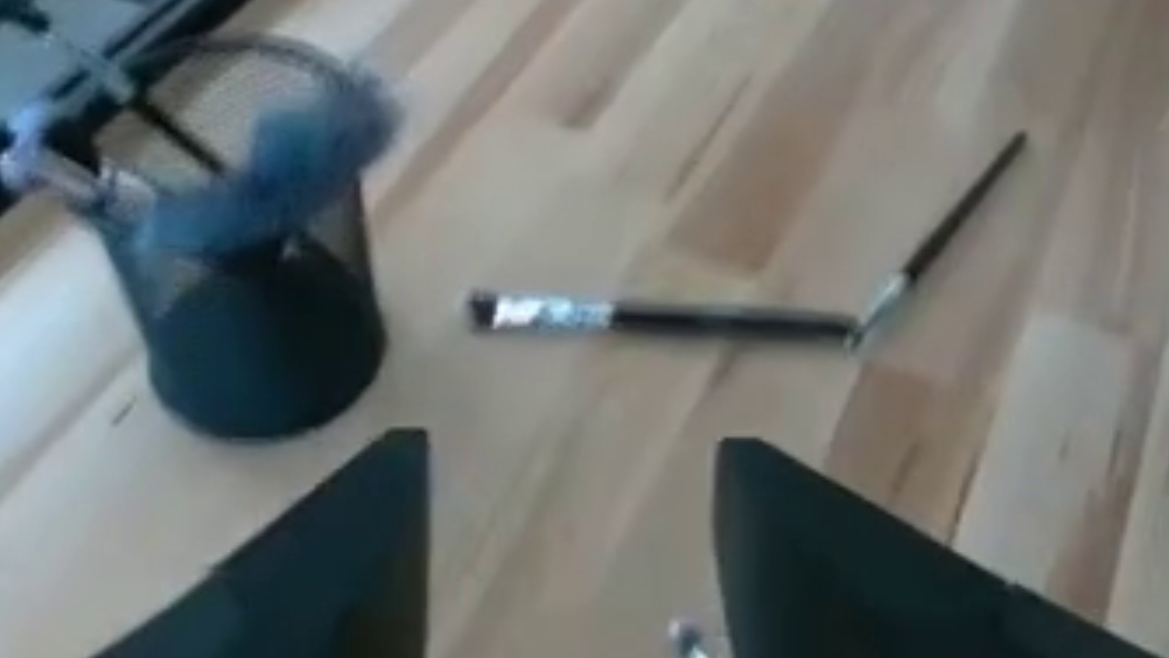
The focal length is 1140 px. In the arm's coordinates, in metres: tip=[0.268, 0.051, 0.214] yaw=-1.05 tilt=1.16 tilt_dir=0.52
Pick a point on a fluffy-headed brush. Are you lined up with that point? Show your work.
Fluffy-headed brush: pixel (281, 127)
Spot straight below the gripper: below the image
Offset right in the image ≈ -0.064 m
Offset up in the image ≈ 0.175 m
Image right, in the arm's axes = (cos(yaw), sin(yaw)) = (cos(-1.05), sin(-1.05)) = (0.498, -0.867)
Image up, in the arm's axes = (-sin(yaw), cos(yaw)) = (0.867, 0.498)
Move = offset right × image right + offset up × image up = -0.064 × (0.498, -0.867) + 0.175 × (0.867, 0.498) = (0.120, 0.143) m
Goal = tip + move = (0.268, 0.051) + (0.120, 0.143) = (0.388, 0.194) m
Length of the move = √(0.120² + 0.143²) = 0.187 m
Lined up (within 0.02 m)? 0.187 ≥ 0.02, so no
